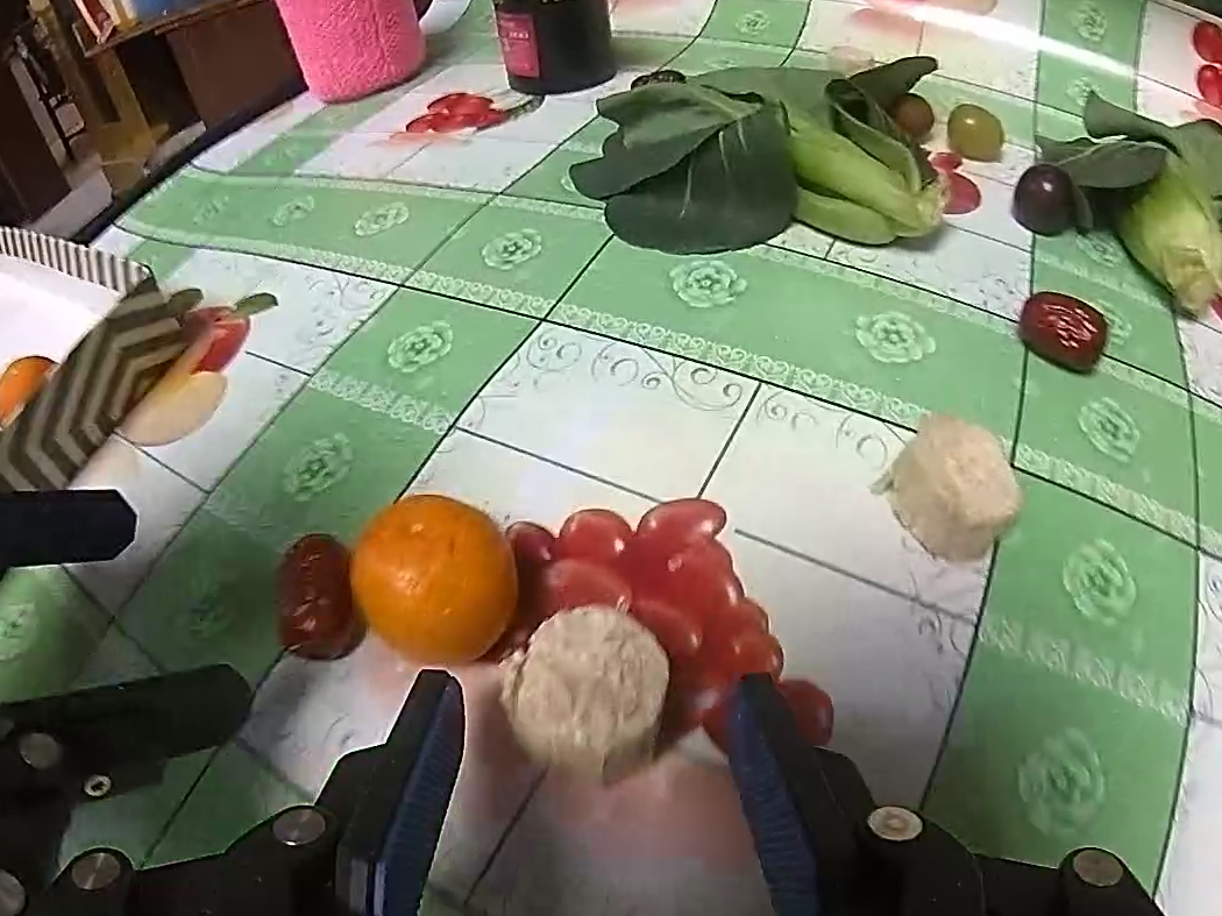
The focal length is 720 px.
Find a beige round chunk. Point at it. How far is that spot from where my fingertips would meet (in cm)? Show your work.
Where the fingertips would meet: at (597, 701), depth ~ 12.9 cm
Beige round chunk: at (588, 690), depth ~ 11.8 cm
Forward = object depth - fingertip depth = 11.8 - 12.9 = -1.1 cm
Right of the fingertips ~ -0.2 cm
Down from the fingertips ~ -0.5 cm
Total distance = sqrt(forward**2 + right**2 + down**2) = sqrt((-1.1)**2 + (-0.2)**2 + (-0.5)**2) = 1.2 cm
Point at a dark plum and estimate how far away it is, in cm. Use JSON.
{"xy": [1042, 197], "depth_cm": 20.1}
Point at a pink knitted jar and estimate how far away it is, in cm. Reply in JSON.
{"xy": [341, 7], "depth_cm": 30.9}
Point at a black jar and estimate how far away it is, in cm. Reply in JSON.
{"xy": [553, 30], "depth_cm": 28.8}
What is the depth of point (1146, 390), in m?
0.163
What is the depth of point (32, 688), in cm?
15.2
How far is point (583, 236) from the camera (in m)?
0.230
